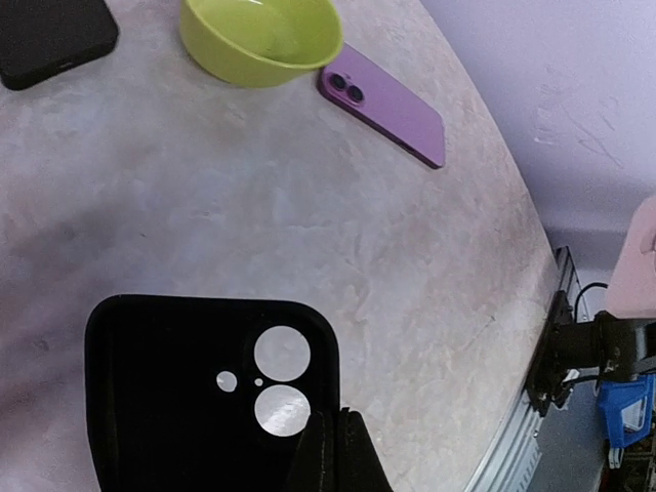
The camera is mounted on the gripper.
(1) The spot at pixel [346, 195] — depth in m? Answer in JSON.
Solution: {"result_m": 0.253}
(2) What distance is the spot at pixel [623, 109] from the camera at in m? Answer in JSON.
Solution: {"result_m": 0.382}
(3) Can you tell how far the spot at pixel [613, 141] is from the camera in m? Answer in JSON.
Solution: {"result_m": 0.418}
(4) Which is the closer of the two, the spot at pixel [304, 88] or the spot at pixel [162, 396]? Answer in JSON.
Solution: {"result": "spot at pixel [162, 396]"}
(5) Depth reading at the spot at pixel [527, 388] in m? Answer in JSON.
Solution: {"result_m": 0.359}
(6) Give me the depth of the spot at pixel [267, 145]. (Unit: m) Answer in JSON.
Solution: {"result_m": 0.222}
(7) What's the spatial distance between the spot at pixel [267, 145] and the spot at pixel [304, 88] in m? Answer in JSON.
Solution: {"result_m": 0.066}
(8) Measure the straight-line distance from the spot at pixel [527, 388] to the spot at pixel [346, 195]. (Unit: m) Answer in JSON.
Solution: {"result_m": 0.317}
